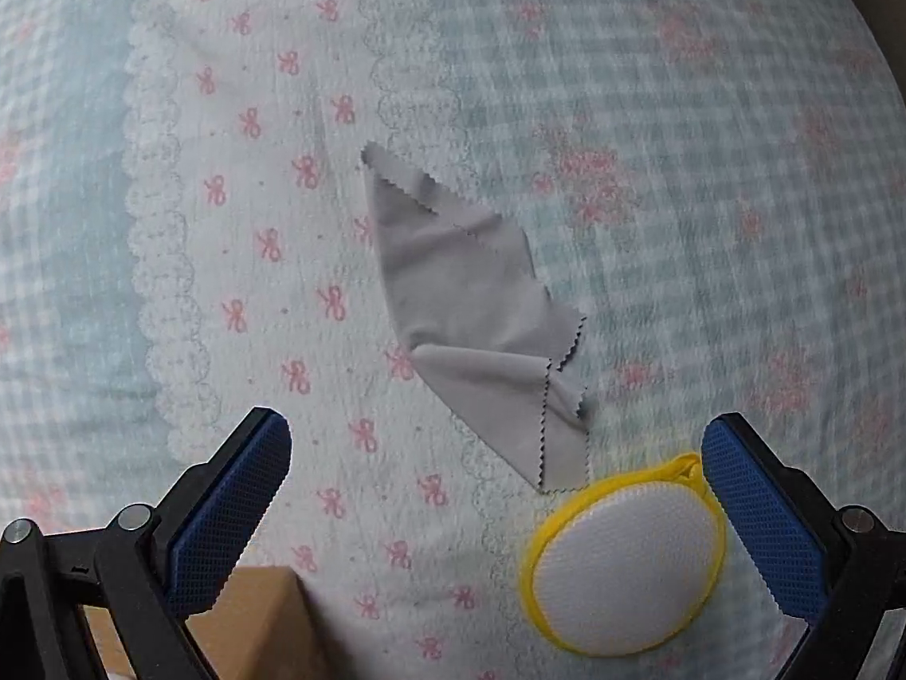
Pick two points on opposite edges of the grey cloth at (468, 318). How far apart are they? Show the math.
Actual size ≈ 6.7 cm
Edges: (411, 360), (533, 273)
Size in pixels = √((533 - 411)² + (360 - 273)²) = 150 px
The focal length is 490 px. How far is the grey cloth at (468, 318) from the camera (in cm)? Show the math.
Distance = focal length × actual size / size in pixels = 490 × 6.7 / 150 = 21.9 cm
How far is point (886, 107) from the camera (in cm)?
27.4
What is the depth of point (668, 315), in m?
0.231
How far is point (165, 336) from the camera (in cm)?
19.5
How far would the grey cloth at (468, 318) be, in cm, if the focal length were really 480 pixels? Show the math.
Distance = focal length × actual size / size in pixels = 480 × 6.7 / 150 = 21.4 cm
